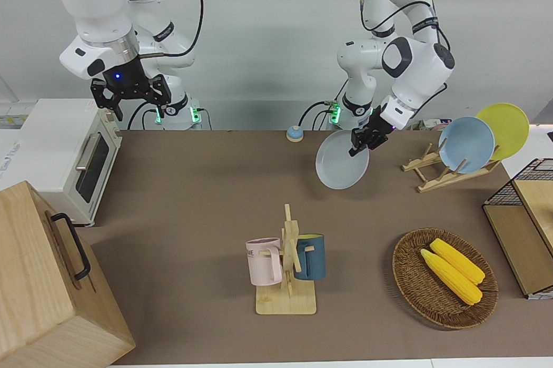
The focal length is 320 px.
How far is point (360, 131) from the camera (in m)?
0.89
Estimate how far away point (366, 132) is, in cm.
89.1
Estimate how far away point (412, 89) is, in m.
0.77
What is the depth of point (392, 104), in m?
0.80
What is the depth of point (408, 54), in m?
0.77
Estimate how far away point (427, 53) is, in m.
0.74
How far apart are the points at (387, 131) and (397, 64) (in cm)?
17.1
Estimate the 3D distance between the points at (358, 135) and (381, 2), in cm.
51.0
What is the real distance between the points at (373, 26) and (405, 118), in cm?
49.8
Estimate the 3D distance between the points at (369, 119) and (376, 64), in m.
0.41
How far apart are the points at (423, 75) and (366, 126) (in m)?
0.19
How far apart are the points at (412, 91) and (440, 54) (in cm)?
9.5
